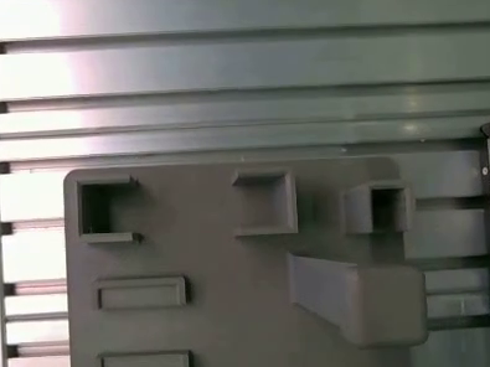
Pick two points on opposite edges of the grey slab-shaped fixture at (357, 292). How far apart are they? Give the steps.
Actual span ≈ 2.9 cm
Endpoints: (352, 343), (360, 265)
Span in pixels = √((360 - 352)² + (343 - 265)²) = 78 px
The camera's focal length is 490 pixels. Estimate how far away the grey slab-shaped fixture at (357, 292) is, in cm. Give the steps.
Depth = focal length · actual span / span in pixels = 490 · 2.9 / 78 = 18.2 cm
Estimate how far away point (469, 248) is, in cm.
32.6
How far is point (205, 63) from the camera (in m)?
0.33
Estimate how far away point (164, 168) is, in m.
0.32
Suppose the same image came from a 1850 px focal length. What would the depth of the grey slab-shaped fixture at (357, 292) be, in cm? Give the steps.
Depth = focal length · actual span / span in pixels = 1850 · 2.9 / 78 = 68.8 cm
